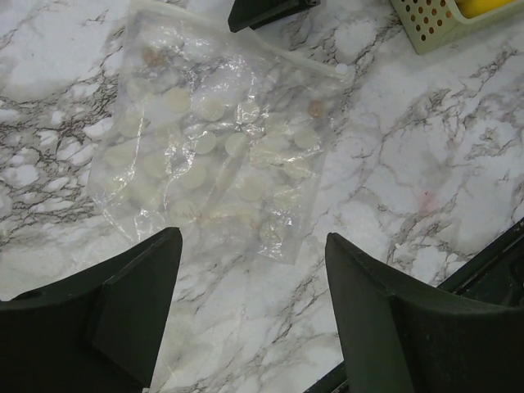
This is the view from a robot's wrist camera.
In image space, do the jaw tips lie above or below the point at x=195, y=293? above
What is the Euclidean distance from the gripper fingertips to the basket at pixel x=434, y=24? 404mm
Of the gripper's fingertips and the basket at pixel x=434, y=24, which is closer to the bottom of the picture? the gripper's fingertips
